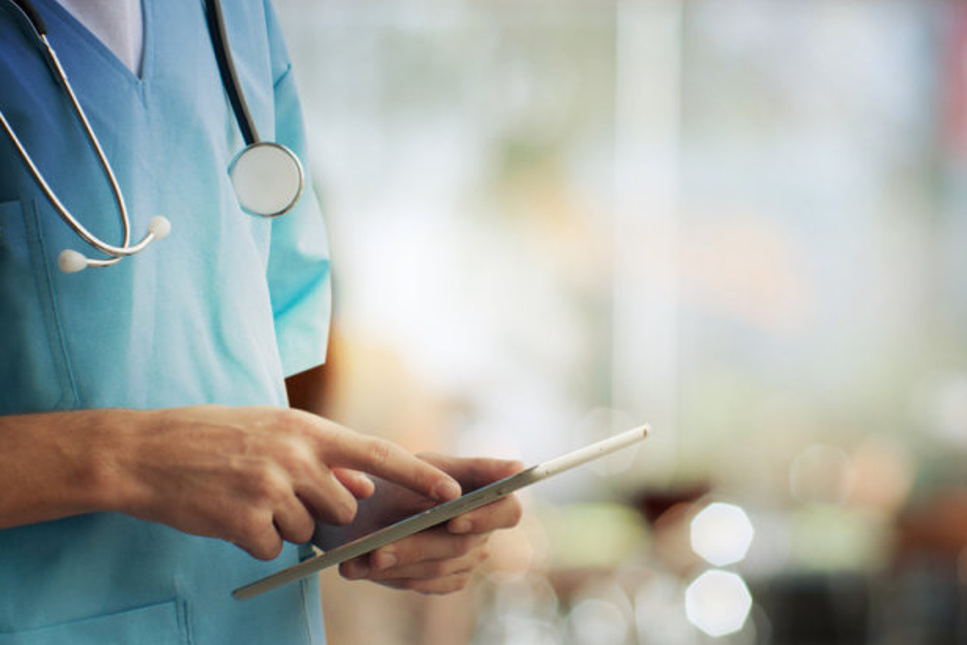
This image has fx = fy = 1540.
Would the stethoscope chest piece make it through a 1.8 cm-wide passage? Answer yes or no.
No
Whats the length of the tablet computer
The estimate for the length of the tablet computer is 22.8 cm.
How far is the tablet computer at pixel x=445, y=510 located from the stethoscope chest piece at pixel x=267, y=179?
Measured point to point, the tablet computer at pixel x=445, y=510 and the stethoscope chest piece at pixel x=267, y=179 are 22.1 cm apart.
